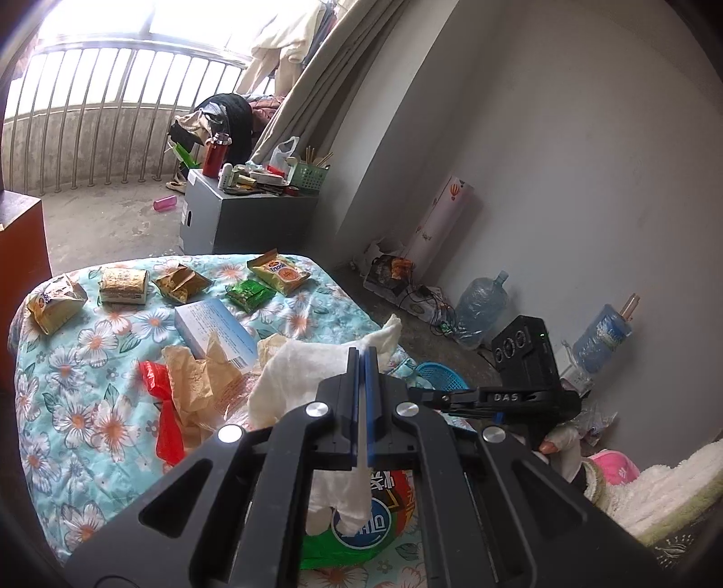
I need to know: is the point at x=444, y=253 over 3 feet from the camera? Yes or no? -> Yes
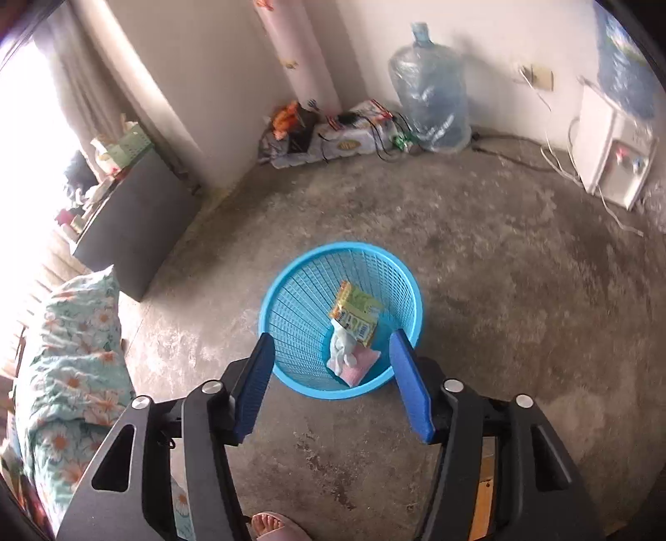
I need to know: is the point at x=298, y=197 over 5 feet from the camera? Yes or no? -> No
